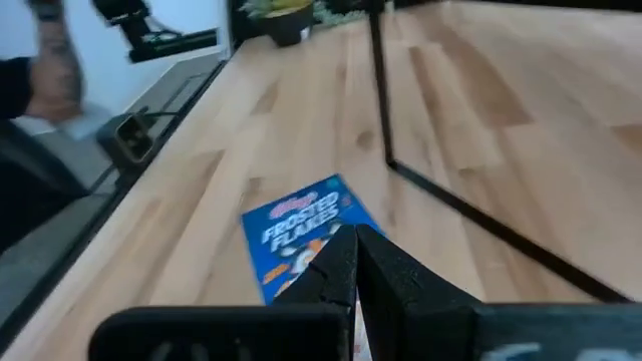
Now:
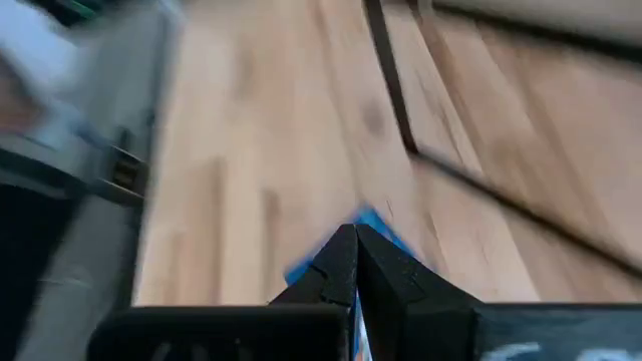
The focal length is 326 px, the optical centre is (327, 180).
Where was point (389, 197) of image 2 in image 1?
[361, 194]
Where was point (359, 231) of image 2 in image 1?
on the gripper
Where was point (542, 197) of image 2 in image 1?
[499, 210]
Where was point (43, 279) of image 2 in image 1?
[3, 254]
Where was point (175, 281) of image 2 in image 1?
[136, 233]
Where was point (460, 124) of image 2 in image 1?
[438, 151]
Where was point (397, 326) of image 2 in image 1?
on the gripper
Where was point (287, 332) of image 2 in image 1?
on the gripper
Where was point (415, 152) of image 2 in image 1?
[394, 167]
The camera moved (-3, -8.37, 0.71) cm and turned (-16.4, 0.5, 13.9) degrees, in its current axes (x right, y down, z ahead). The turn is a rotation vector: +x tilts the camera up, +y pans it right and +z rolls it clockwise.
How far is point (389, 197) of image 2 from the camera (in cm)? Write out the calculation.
Same point in image 1: (361, 194)
Lens distortion: small
Without the rotation = (361, 194) rotated by (16.4, -0.5, -13.9) degrees = (350, 91)
Disparity in y = 91 − 197 = -106 px
Pixels from centre = 91 − 180 = -89 px
Depth = (focal length × move down − pixels from centre × move ahead) / disparity = (326 × (-8.37) − (-89) × 0.71) / (-106) = (-2728.62 − (-63.19)) / (-106) = -2665.43 / (-106) = 25.1 cm
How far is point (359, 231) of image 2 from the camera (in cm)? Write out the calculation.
Same point in image 1: it moves with the camera, so can't triangulate
Depth ≈ 9.7 cm
